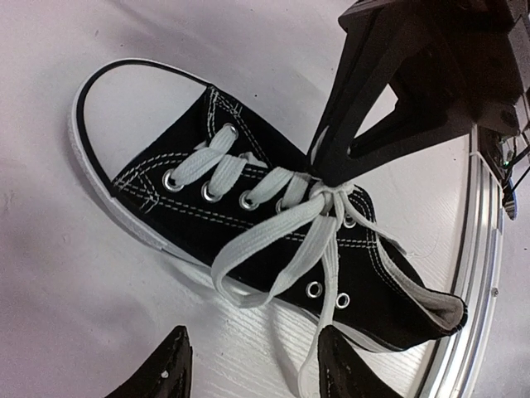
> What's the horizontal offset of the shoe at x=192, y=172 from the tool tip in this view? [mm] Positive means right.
-27
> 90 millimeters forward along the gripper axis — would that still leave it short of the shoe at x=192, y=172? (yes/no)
No.
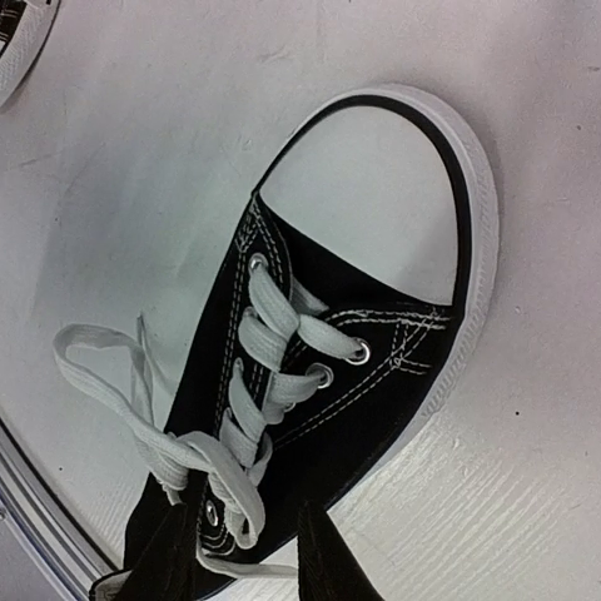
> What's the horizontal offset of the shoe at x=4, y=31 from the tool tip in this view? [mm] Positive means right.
-171
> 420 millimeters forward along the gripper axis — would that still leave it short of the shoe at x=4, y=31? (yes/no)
No.
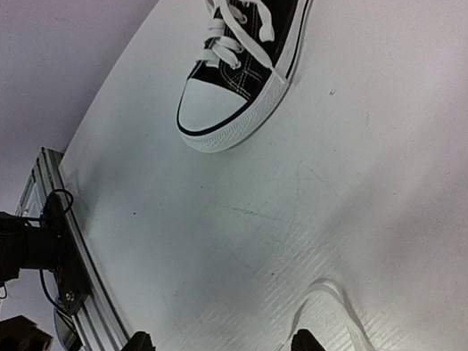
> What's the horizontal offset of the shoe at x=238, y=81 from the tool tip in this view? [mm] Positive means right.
11
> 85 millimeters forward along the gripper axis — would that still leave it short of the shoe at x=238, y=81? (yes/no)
Yes.
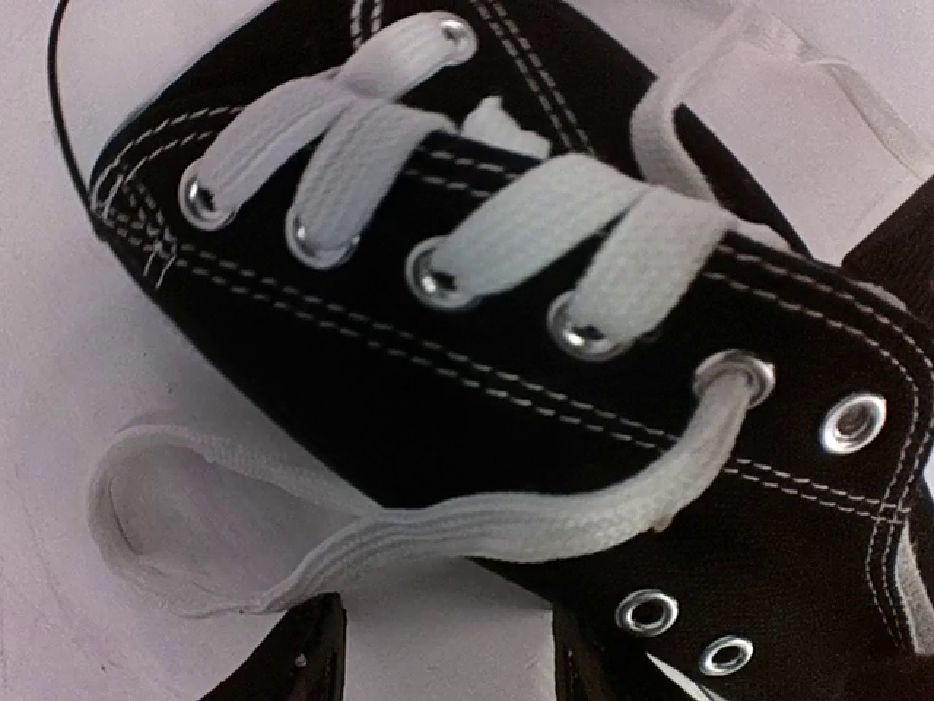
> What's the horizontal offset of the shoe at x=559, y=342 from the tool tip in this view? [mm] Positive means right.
11
